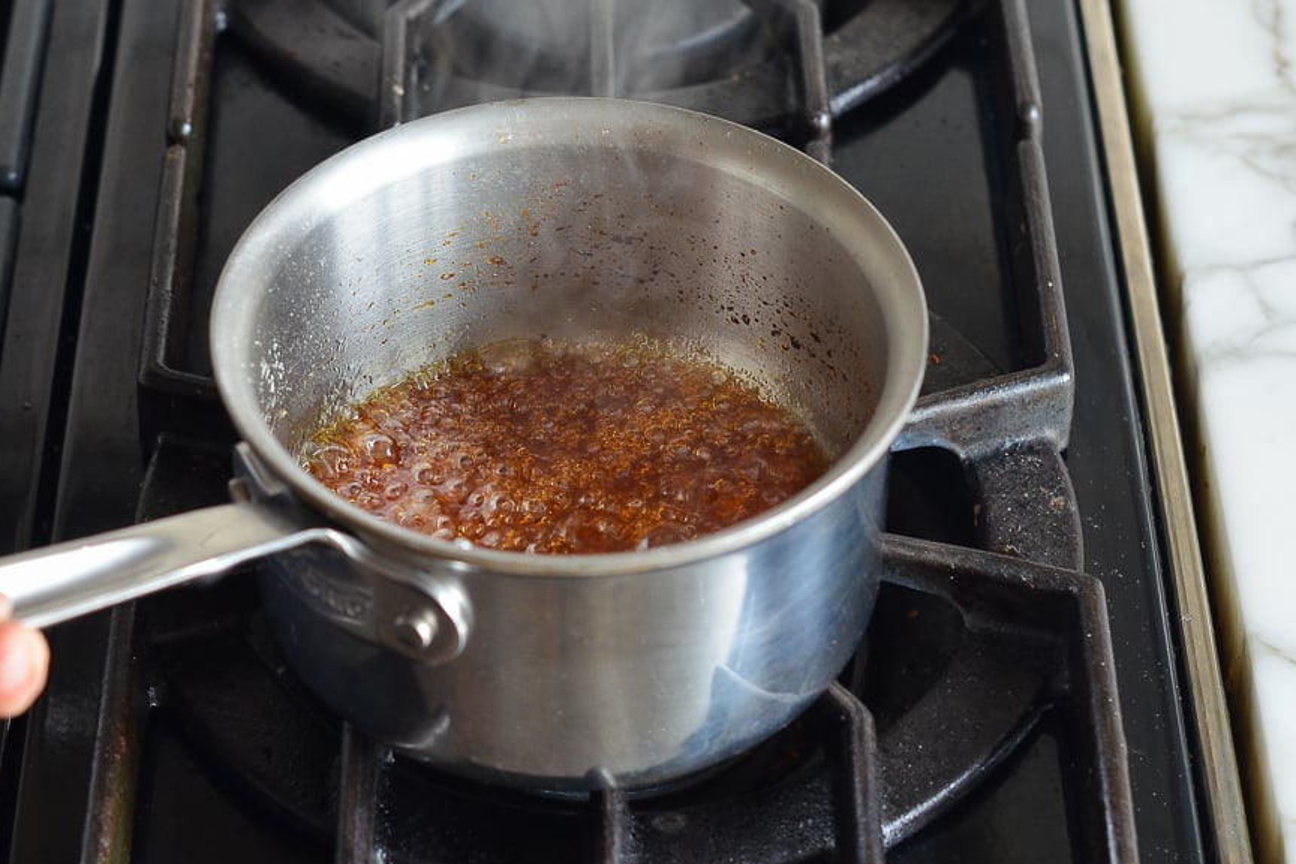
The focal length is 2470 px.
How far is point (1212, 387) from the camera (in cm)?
68.1
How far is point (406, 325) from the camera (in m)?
0.706
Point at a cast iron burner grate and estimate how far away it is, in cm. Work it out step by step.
Location: (667, 843)
Edge pixels: (98, 768), (1124, 746)
Size in pixels = √((1124 - 98)² + (768 - 746)²) = 1026 px
Real size ≈ 24.7 cm
Distance = focal length × real size / size in pixels = 2470 × 24.7 / 1026 = 59.5 cm
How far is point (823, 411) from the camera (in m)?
0.685
